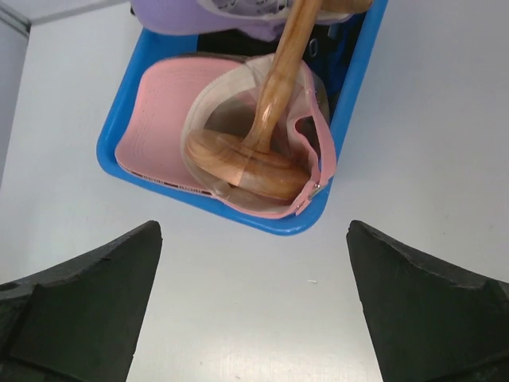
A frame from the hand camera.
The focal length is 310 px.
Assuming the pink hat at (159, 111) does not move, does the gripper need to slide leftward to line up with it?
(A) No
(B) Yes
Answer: (B) Yes
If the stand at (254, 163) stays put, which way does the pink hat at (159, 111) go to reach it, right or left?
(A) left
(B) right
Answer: (B) right
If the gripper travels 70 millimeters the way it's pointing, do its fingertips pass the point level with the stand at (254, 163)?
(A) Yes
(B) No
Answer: (B) No
